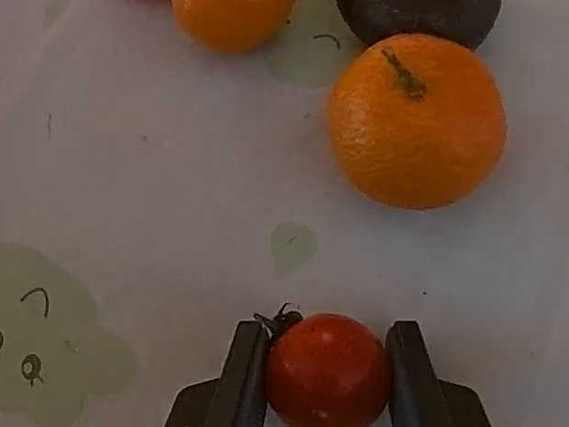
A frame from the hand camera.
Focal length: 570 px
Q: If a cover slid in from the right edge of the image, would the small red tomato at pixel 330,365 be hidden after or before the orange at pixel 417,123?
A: After
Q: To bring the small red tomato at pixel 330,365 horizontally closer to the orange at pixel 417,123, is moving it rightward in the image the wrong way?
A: No
